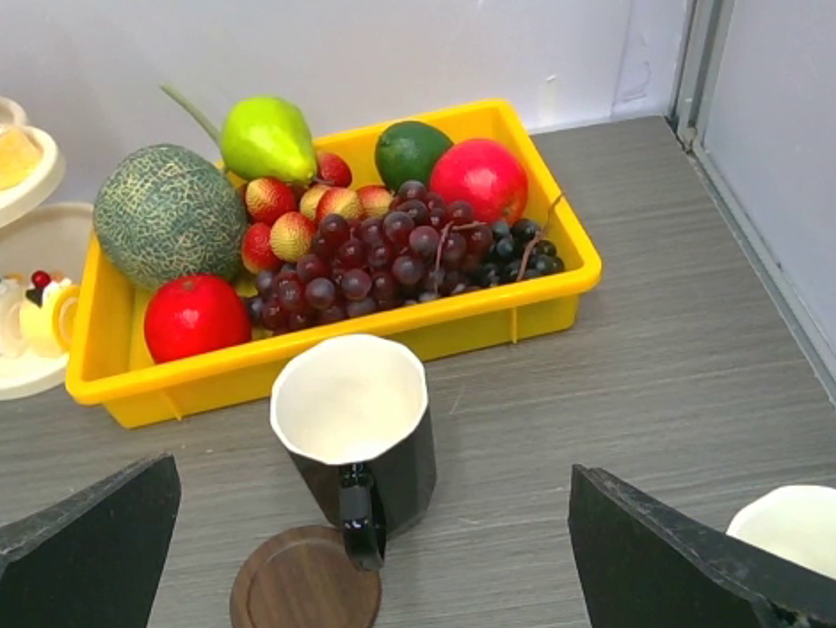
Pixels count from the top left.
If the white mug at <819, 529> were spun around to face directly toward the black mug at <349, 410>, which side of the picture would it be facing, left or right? Left
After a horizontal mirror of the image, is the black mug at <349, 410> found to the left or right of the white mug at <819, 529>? Right
